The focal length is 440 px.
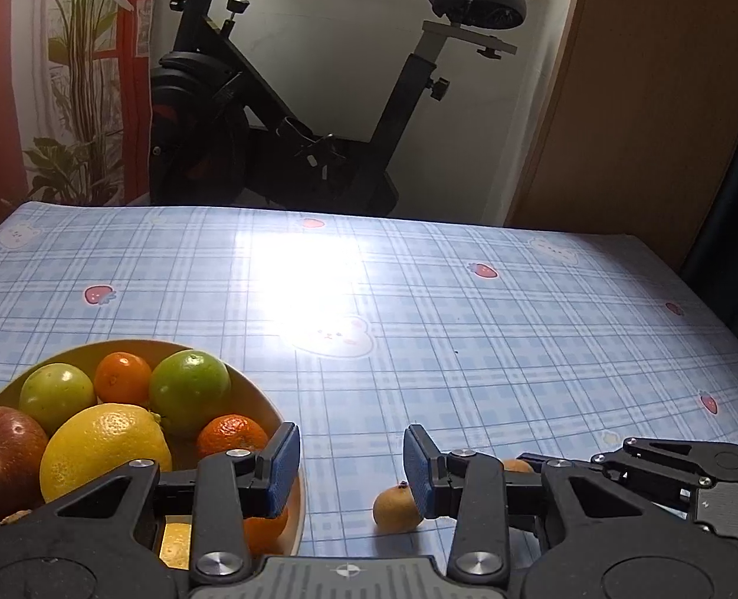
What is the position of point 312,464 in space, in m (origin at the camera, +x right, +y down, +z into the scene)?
(-0.031, 0.090, 0.228)

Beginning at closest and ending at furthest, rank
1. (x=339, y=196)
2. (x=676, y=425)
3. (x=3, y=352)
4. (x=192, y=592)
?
(x=192, y=592) → (x=3, y=352) → (x=676, y=425) → (x=339, y=196)

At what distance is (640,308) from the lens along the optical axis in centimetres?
42.9

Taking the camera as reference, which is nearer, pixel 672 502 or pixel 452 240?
pixel 672 502

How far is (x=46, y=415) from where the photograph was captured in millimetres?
173

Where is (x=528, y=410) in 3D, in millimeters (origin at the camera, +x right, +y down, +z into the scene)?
(112, 76, 286)

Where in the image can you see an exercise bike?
(255, 90)

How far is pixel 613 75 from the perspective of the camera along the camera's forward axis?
1.612ft

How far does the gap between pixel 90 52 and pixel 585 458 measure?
1026 millimetres

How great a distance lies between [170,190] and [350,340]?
1.025 meters

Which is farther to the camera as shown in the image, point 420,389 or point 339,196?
point 339,196

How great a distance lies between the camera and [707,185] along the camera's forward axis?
20.53 inches

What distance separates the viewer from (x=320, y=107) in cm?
120.9

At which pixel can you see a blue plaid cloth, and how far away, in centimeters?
(417, 313), 35.0 centimeters

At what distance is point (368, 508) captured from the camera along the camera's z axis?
0.699 ft

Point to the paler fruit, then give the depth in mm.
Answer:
(394,508), 193 mm

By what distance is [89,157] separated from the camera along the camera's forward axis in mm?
778

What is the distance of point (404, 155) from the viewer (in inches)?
49.17

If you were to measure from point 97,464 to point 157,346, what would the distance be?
11.5cm

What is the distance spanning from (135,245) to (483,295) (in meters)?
0.319
